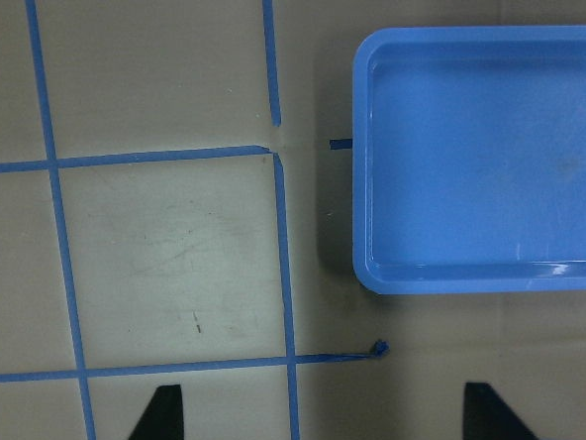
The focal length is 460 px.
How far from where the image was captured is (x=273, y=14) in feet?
1.528

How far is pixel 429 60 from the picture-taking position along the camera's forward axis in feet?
1.546

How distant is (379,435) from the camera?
1.770 feet

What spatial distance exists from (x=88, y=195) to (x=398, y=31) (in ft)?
1.182

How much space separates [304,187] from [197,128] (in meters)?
0.129

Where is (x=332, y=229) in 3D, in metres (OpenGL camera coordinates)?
(0.043, -0.010, -0.501)

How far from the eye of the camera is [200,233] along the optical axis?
500mm

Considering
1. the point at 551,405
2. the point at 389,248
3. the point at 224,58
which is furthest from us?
the point at 551,405

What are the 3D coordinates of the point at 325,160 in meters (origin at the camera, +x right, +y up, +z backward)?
(0.034, 0.064, -0.489)

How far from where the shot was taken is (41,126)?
0.481 metres

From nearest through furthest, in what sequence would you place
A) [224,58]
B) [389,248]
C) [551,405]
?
[224,58] → [389,248] → [551,405]

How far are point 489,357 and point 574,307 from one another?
0.110 meters

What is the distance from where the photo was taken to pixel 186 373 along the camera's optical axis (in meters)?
0.525

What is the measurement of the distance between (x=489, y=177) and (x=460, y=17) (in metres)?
0.168

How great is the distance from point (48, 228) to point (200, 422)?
0.280 meters

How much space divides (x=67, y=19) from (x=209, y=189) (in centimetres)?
22.3

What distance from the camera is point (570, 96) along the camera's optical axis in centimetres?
47.9

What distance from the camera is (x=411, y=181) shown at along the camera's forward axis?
491mm

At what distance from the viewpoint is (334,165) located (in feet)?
1.606

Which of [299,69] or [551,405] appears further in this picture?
[551,405]

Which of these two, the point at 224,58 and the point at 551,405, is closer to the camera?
the point at 224,58

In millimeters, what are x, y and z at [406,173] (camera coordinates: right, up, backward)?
(121, 49, -490)

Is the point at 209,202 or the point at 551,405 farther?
the point at 551,405
